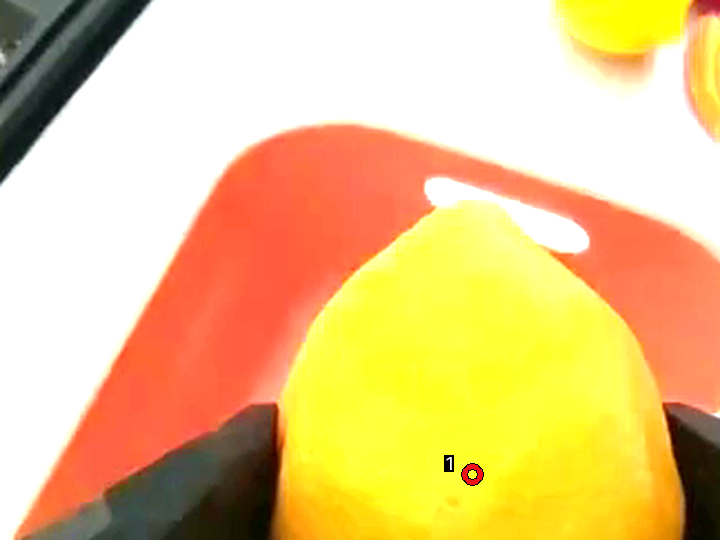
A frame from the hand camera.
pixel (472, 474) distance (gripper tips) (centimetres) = 3.1
